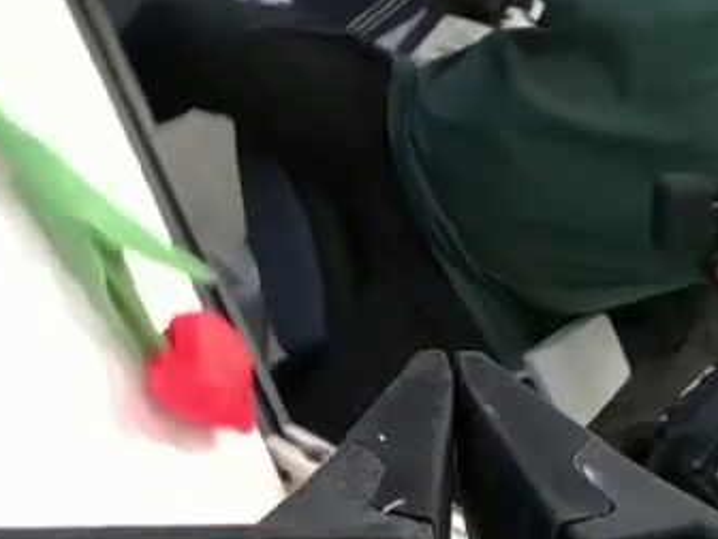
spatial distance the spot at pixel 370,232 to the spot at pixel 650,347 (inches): 14.1
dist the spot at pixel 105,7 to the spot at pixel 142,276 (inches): 5.3
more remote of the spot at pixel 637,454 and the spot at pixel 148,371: spot at pixel 637,454
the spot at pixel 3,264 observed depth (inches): 8.6
